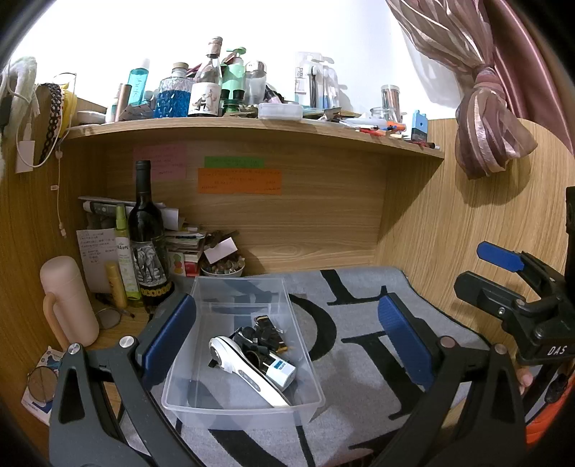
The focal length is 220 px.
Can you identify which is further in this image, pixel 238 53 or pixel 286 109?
pixel 238 53

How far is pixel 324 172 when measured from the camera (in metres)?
0.560

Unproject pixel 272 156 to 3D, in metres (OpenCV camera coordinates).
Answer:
(-0.036, -0.185, 0.517)

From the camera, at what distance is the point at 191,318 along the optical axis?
0.098 metres

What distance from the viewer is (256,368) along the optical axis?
0.807ft

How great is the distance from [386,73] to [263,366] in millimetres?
821

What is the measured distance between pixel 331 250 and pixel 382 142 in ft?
1.201

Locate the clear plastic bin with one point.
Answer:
(248, 406)

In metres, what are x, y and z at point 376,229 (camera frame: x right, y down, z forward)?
(0.278, -0.011, 0.653)

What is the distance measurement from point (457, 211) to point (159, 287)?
2.012 ft

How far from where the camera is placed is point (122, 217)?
0.324m

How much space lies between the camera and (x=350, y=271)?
22.56 inches

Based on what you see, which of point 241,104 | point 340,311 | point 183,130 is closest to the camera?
point 183,130

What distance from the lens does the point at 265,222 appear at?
0.564 meters

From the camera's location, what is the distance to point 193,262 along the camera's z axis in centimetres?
43.8

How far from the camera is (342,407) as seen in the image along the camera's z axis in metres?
0.215

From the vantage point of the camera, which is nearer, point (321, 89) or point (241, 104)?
point (241, 104)

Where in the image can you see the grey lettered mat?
(359, 344)

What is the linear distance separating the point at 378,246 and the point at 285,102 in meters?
0.497
